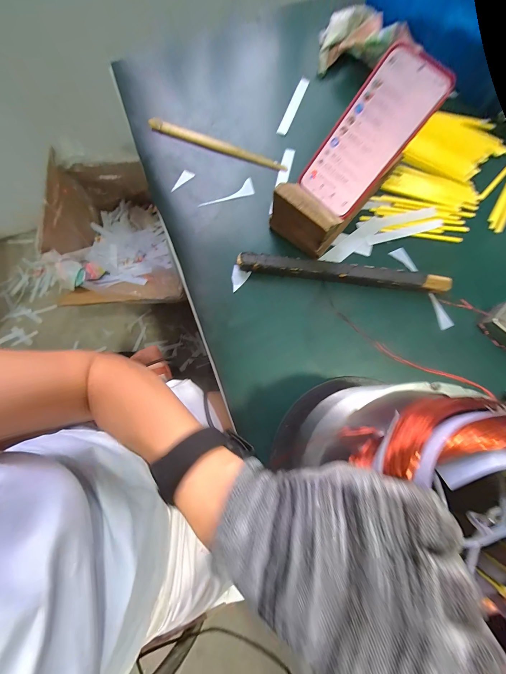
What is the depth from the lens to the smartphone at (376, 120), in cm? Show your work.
Edges: (433, 58), (318, 201)
Real span across the view ~ 21.8 cm
Apparent span = sqrt((433 - 318)**2 + (201 - 58)**2) = 184 px
Focal length ~ 270 px
Depth = focal length * real span / apparent span = 270 * 21.8 / 184 = 32.0 cm
